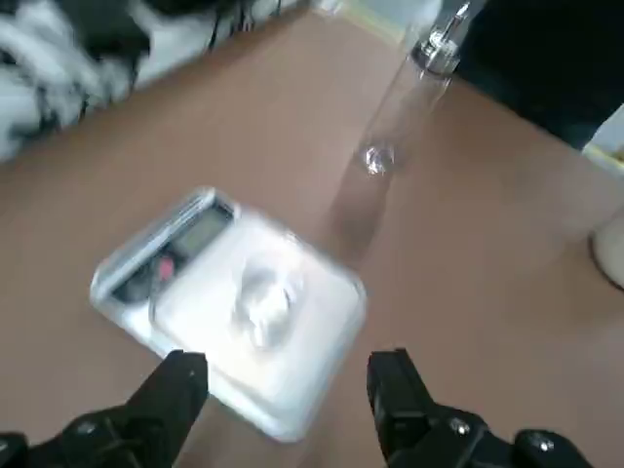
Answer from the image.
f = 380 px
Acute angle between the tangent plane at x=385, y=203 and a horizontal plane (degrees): 0
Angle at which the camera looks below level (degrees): 50
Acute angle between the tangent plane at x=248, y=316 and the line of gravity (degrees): 89
